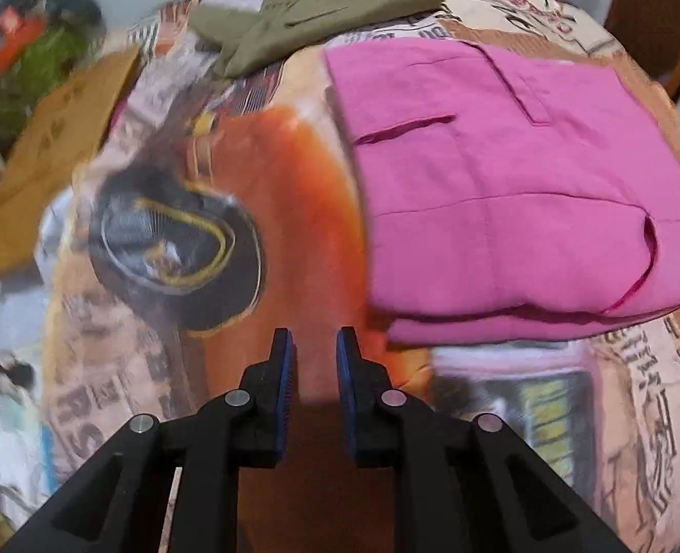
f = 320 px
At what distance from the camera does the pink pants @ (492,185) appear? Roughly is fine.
11 centimetres.
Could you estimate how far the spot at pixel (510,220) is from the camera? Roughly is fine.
10 centimetres.
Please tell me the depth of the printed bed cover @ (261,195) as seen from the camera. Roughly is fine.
20 centimetres.
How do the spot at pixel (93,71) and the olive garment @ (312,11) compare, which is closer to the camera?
The olive garment @ (312,11).
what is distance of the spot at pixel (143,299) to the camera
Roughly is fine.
17 centimetres.
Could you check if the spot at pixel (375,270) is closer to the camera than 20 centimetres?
Yes.
